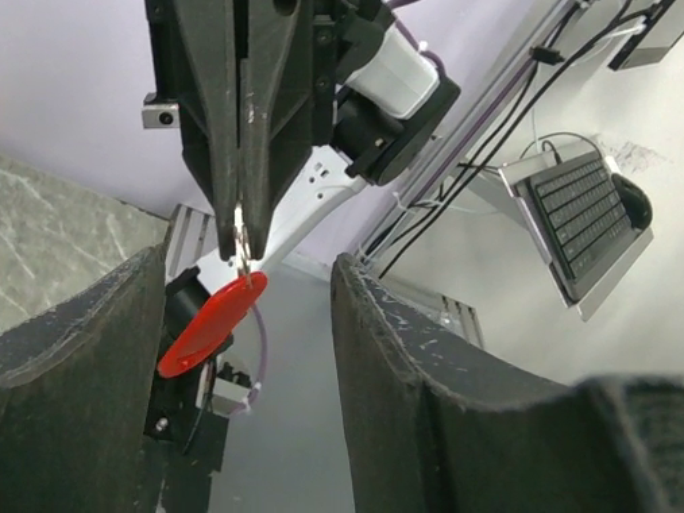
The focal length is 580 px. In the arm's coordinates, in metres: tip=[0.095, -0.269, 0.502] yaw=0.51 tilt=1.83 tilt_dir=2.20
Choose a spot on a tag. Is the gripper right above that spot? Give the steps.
Tag: at (211, 324)
Spot straight below the gripper: below the picture
Gap right in the picture ≈ 0.002 m
Gap up in the picture ≈ 0.005 m
Picture right, in the arm's axes = (cos(yaw), sin(yaw)) = (cos(0.51), sin(0.51)) = (0.873, 0.488)
Picture up, in the arm's axes = (-sin(yaw), cos(yaw)) = (-0.488, 0.873)
Move = gap right × picture right + gap up × picture up = 0.002 × (0.873, 0.488) + 0.005 × (-0.488, 0.873) = (-0.001, 0.005) m
Target = tip + move = (0.095, -0.269) + (-0.001, 0.005) = (0.094, -0.264) m
Length of the move = √((-0.001)² + 0.005²) = 0.005 m
Lined up (within 0.02 m)? 0.005 < 0.02, so yes
